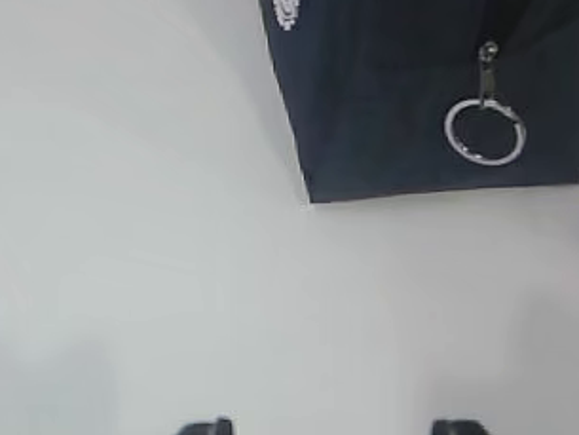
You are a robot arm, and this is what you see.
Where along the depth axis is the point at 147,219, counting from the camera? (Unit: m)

It's about 0.407 m away.

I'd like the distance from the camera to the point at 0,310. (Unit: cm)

Roughly 38.3 cm.

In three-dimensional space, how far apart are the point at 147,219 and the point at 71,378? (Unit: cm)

That's roughly 7.9 cm.

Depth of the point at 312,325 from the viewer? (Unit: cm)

Around 37.4 cm.

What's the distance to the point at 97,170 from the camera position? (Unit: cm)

I'd estimate 42.4 cm.

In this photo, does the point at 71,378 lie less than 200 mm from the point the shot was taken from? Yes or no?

No.

